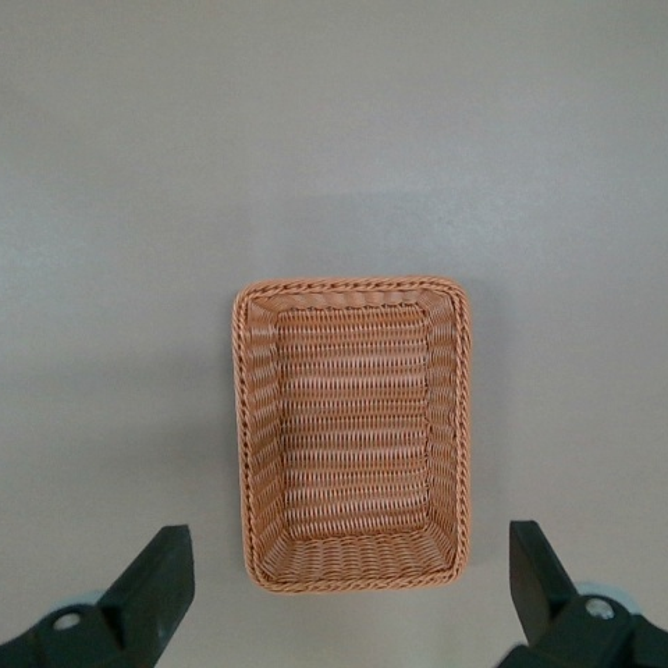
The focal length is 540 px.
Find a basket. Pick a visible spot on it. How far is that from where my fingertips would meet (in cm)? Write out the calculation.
Where the fingertips would meet: at (352, 532), depth ~ 16.4 cm
Basket: at (352, 433), depth ~ 62.7 cm
Ahead = object depth - fingertip depth = 62.7 - 16.4 = 46.3 cm
Right of the fingertips ~ -3.0 cm
Down from the fingertips ~ 5.3 cm
Straight-line distance = sqrt(ahead**2 + right**2 + down**2) = sqrt(46.3**2 + (-3.0)**2 + 5.3**2) = 46.7 cm
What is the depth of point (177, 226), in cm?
59.2
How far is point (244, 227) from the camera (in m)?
0.595
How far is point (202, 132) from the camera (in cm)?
58.0
